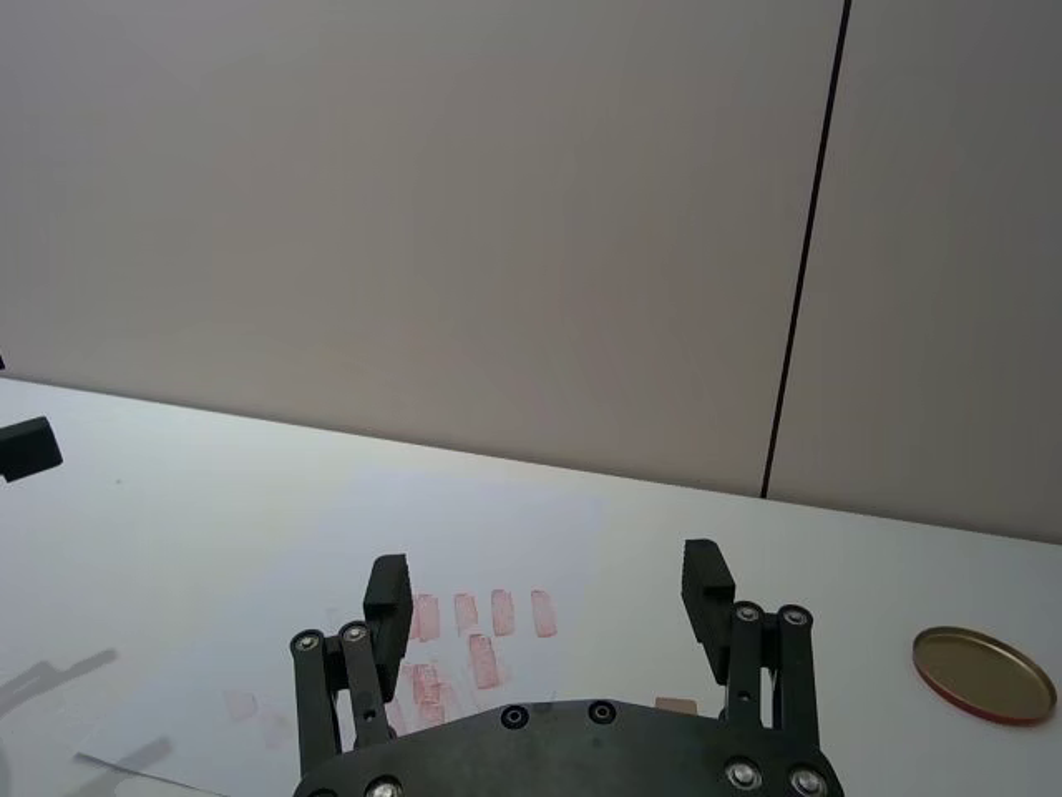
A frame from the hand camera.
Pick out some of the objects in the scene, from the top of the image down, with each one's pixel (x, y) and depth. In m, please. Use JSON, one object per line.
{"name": "white paper sheet", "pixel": [498, 570], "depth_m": 0.444}
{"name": "round gold lid", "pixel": [981, 674], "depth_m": 0.369}
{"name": "small wooden block", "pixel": [682, 706], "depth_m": 0.345}

